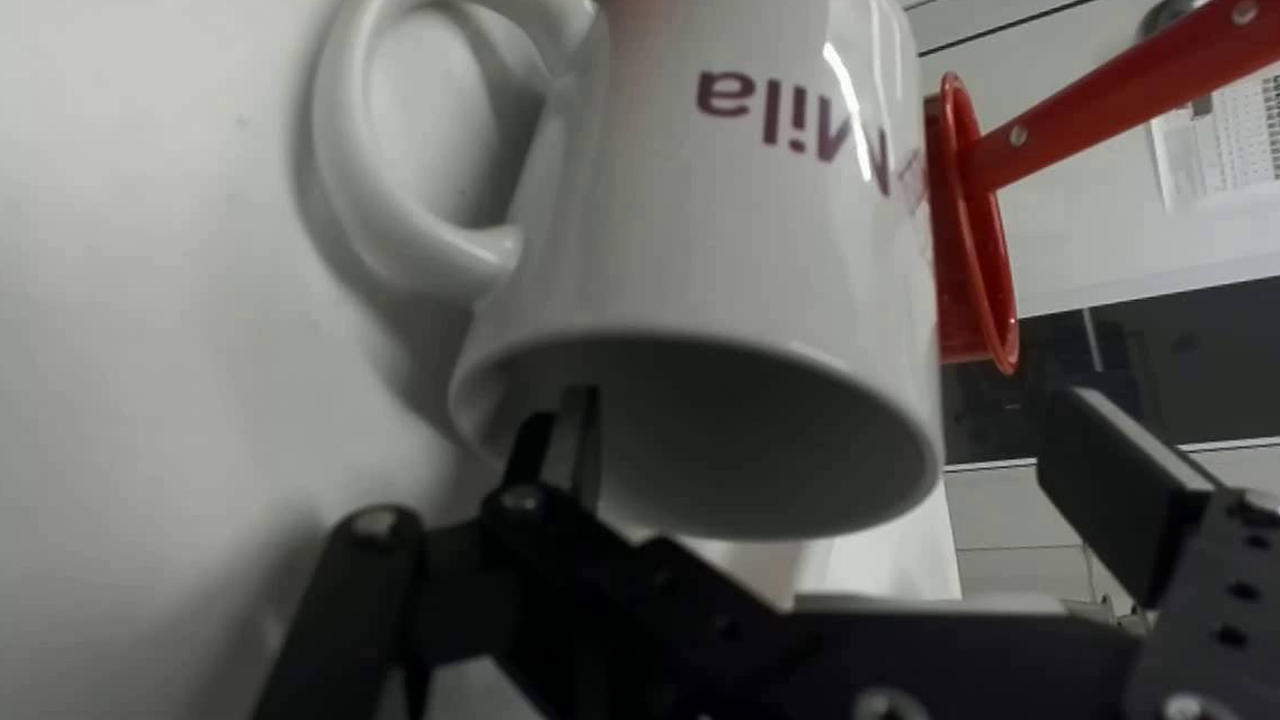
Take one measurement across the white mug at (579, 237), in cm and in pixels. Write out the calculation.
Actual size: about 9.8 cm
Endpoints: (356, 247), (929, 222)
Apparent size = sqrt((929 - 356)^2 + (247 - 222)^2) = 574 px
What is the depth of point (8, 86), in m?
0.094
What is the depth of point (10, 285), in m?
0.090
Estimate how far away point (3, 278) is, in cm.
9.0
